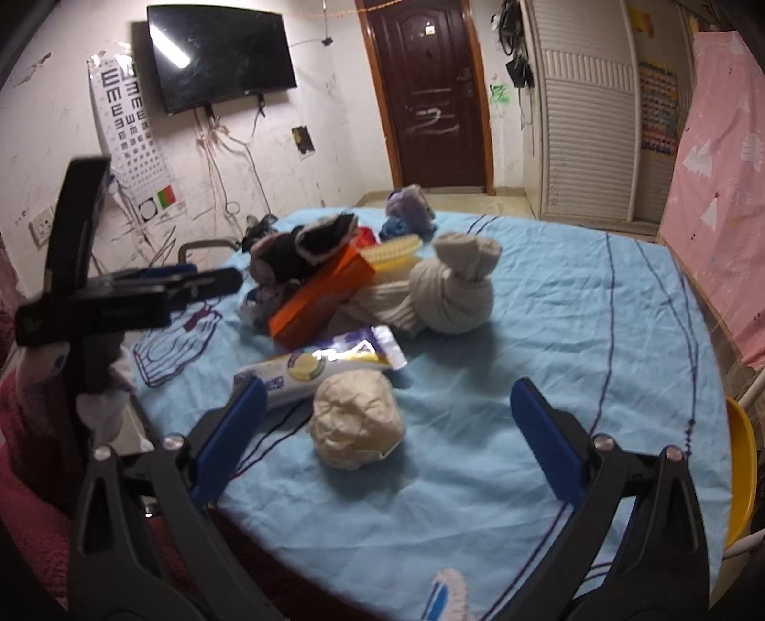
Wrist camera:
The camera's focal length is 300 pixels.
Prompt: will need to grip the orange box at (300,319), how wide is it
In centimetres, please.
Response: Something like 3.2 cm.

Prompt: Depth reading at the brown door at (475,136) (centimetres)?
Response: Roughly 213.4 cm from the viewpoint.

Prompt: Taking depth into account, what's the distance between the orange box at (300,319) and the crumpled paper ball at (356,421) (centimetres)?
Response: approx 10.5 cm

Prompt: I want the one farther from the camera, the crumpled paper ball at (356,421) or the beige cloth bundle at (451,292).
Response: Probably the beige cloth bundle.

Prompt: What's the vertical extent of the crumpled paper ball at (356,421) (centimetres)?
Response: It's 3.6 cm tall.

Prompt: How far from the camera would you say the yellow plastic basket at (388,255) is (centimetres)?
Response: I'd estimate 24.1 cm.

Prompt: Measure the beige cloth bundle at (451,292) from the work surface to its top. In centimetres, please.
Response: I'd say 7.1 cm.

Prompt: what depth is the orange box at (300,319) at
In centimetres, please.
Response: Approximately 21.3 cm.

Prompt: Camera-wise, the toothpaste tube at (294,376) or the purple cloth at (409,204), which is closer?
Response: Going with the toothpaste tube.

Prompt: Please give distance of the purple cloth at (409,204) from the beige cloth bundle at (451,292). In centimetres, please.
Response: That's roughly 17.2 cm.

